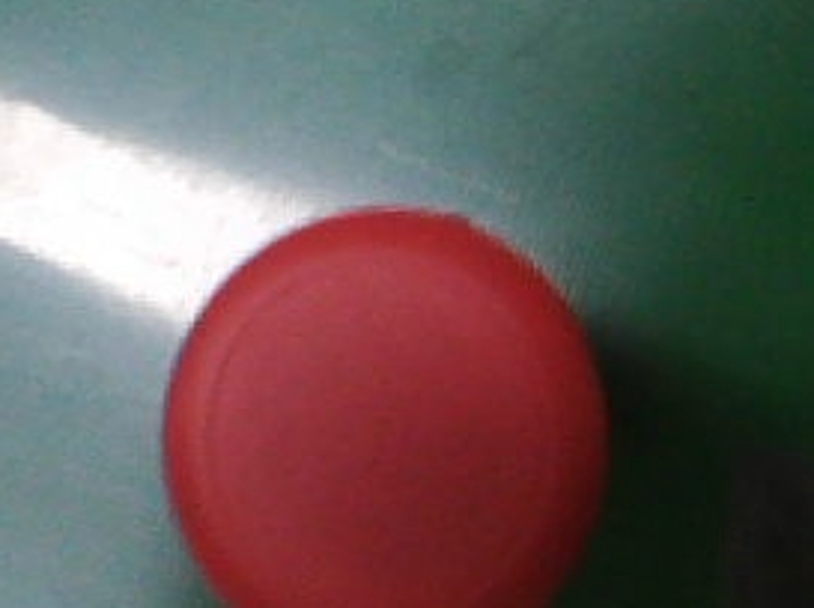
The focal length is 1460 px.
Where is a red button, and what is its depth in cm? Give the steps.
Position in the image: (389, 439)
Edge pixels: (165, 442), (603, 442)
Apparent span = 603 - 165 = 438 px
True span ≈ 4.3 cm
Depth = focal length × true span / apparent span = 1460 × 4.3 / 438 = 14.3 cm
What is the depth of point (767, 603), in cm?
10.4
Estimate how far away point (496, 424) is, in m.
0.140
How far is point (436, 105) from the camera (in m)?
0.203
